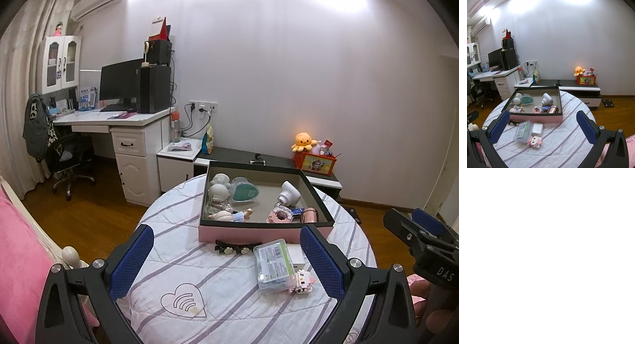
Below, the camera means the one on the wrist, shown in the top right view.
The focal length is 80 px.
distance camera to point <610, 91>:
1424 mm
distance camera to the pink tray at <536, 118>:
299 mm
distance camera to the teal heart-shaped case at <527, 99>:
418 mm
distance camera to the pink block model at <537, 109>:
355 mm
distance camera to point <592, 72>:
1325 mm
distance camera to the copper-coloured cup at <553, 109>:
325 mm
